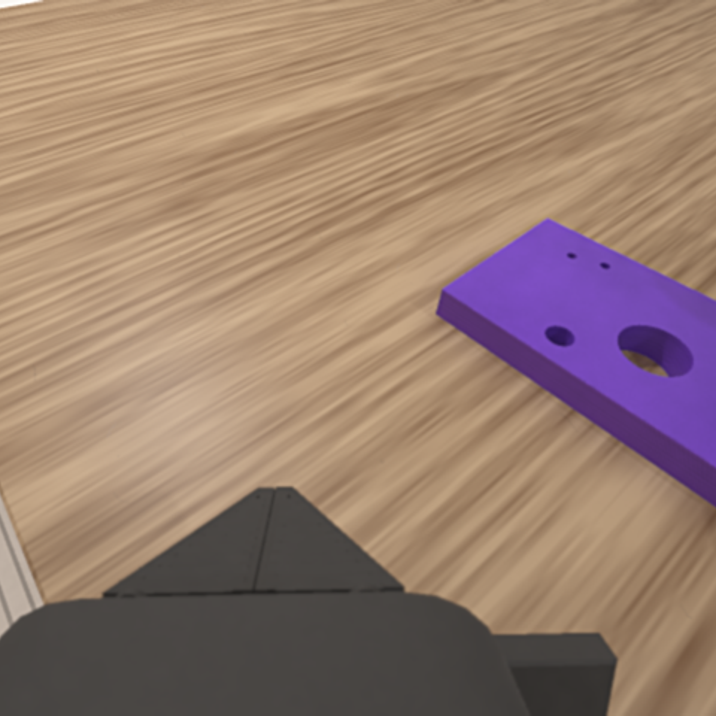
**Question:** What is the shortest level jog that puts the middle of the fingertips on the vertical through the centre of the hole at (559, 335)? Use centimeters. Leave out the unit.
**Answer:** 15.0

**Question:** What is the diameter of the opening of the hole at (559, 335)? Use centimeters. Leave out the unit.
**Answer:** 1.3

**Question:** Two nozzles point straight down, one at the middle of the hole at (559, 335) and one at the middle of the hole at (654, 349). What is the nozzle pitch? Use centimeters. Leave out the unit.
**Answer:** 3.9

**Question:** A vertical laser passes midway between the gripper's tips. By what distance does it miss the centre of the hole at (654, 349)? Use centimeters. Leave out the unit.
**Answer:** 17.7

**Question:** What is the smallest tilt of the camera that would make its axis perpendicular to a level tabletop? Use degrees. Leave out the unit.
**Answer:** 41

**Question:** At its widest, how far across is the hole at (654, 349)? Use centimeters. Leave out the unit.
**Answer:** 3.0

